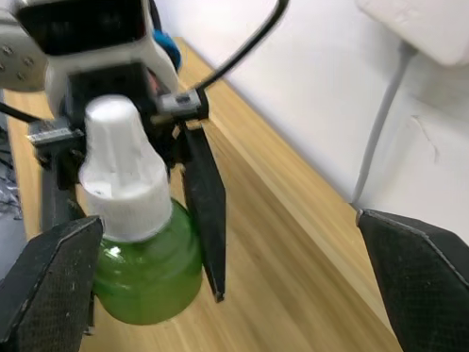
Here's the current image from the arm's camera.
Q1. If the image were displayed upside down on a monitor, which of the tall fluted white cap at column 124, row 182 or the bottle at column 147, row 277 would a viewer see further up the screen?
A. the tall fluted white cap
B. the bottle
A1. B

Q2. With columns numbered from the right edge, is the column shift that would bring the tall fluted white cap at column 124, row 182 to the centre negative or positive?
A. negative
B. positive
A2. A

